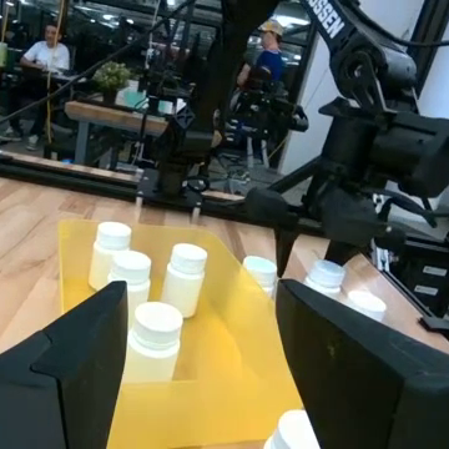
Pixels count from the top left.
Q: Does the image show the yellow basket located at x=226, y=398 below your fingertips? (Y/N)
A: Y.
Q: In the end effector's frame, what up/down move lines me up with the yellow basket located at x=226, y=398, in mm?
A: 138 down
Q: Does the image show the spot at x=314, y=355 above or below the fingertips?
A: Below.
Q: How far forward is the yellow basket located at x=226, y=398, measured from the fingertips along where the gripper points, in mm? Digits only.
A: 113
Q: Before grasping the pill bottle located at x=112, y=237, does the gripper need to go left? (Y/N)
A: Y.
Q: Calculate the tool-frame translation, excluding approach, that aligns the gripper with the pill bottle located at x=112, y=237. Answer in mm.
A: 71 left, then 98 down
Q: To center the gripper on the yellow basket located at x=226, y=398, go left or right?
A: right
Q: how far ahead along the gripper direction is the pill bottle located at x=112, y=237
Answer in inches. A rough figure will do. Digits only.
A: 12
